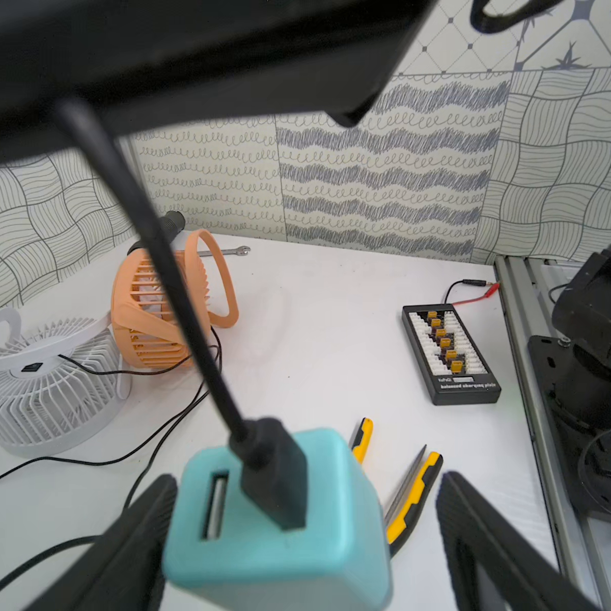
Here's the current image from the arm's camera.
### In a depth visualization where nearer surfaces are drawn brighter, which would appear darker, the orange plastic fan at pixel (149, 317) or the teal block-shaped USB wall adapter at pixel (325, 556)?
the orange plastic fan

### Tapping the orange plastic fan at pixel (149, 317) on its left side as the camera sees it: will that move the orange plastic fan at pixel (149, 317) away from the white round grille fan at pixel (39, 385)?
yes

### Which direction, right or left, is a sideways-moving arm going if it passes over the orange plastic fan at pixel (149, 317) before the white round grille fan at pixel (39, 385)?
left

